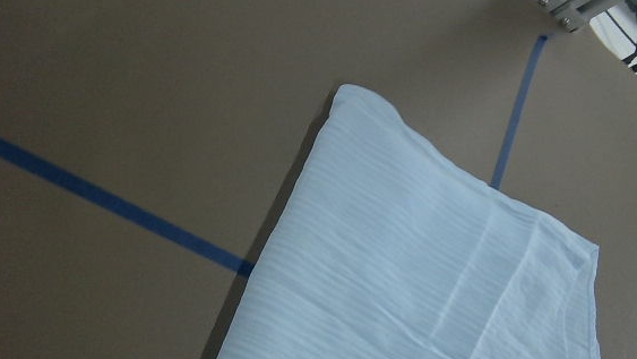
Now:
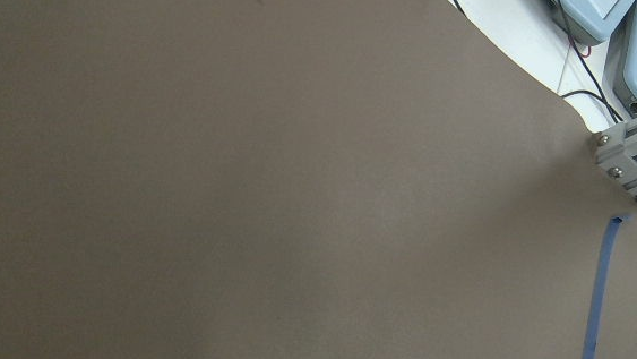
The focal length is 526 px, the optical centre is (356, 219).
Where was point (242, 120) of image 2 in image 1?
out of view
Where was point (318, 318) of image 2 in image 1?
[320, 84]
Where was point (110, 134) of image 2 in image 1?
out of view
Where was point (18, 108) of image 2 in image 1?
out of view
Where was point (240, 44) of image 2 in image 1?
out of view
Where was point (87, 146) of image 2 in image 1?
out of view
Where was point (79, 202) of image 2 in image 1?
out of view
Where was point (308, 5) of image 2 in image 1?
out of view
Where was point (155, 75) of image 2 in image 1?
out of view
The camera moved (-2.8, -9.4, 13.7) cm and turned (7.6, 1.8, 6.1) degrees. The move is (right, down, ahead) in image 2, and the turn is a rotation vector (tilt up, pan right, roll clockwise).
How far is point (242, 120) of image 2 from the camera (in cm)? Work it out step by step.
In image 1: out of view, so can't triangulate
Estimated depth ≈ 28.1 cm
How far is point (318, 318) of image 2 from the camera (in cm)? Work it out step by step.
In image 1: (320, 84)
Lens distortion: small
With the camera's turn undone = (320, 84) rotated by (-7.6, -1.8, -6.1) degrees = (294, 161)
Shift in y = 161 − 318 = -157 px
Pixels from centre = 161 − 219 = -58 px
Depth = (focal length × move down − pixels from centre × move ahead) ÷ shift = (526 × (-9.4) − (-58) × 13.7) ÷ (-157) = (-4944.4 − (-794.6)) ÷ (-157) = -4149.8 ÷ (-157) = 26.4 cm
